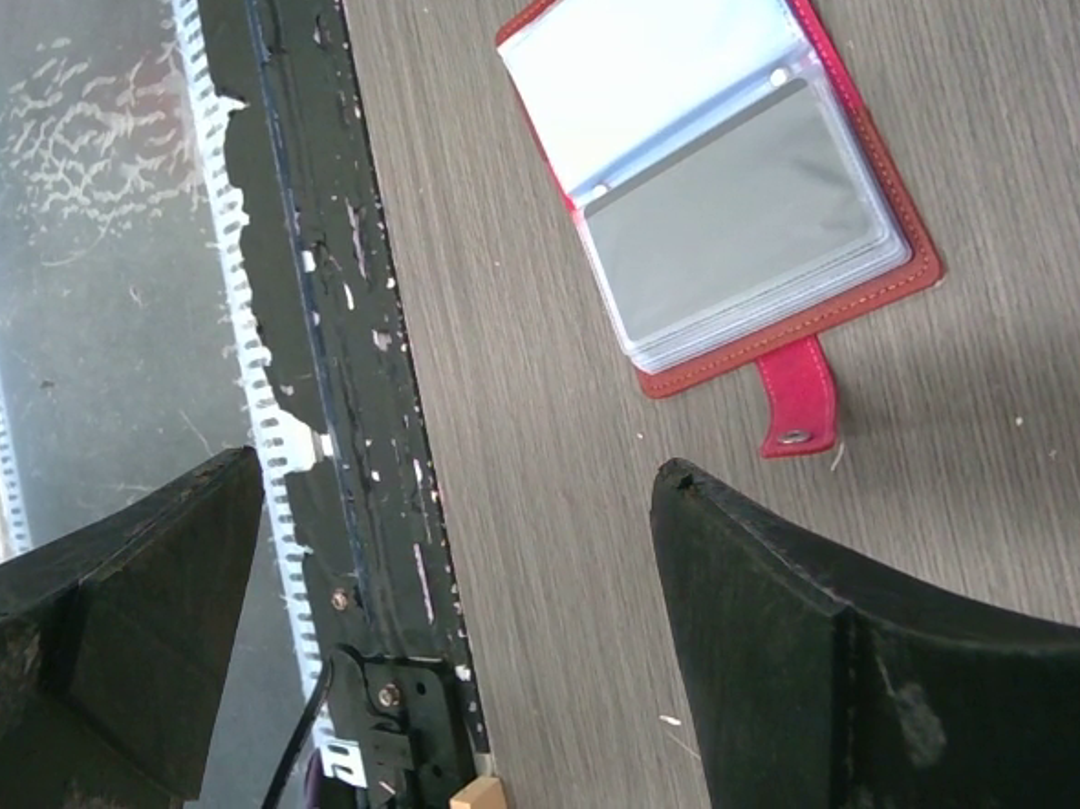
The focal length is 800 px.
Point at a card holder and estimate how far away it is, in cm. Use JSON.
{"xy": [749, 227], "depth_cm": 25.0}
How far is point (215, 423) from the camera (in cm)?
46.8
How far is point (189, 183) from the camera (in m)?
0.457
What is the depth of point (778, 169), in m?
0.243
